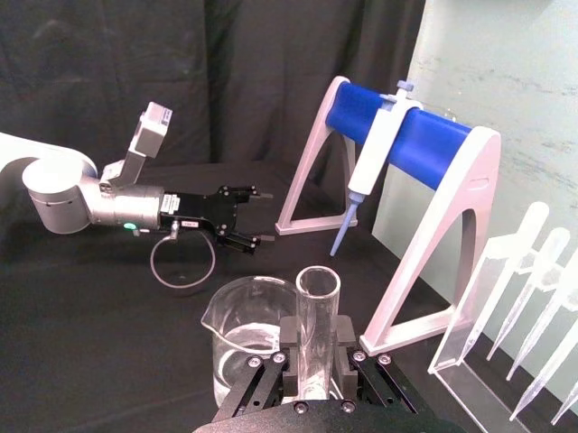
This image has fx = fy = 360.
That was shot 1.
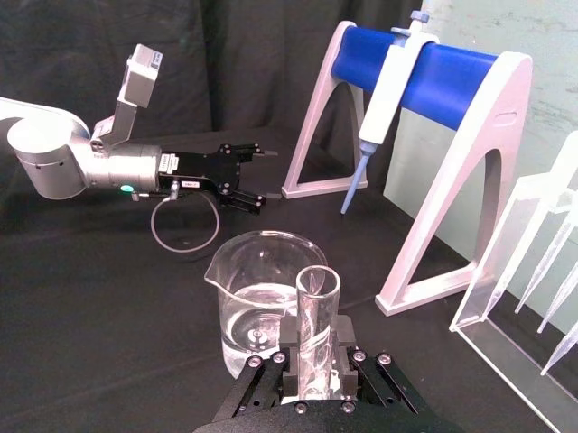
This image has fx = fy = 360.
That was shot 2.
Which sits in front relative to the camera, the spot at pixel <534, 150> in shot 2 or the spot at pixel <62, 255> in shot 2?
the spot at pixel <62, 255> in shot 2
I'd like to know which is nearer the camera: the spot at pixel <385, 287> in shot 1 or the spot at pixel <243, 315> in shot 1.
the spot at pixel <243, 315> in shot 1
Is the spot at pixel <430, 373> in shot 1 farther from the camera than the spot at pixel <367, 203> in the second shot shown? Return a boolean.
false
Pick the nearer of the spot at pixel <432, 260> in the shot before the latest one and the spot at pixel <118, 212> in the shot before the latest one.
the spot at pixel <118, 212> in the shot before the latest one
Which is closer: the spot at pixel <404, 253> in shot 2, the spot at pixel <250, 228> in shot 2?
the spot at pixel <404, 253> in shot 2
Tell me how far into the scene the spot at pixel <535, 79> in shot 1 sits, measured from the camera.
25.7 inches
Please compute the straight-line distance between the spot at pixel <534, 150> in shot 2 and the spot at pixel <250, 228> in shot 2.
21.9 inches
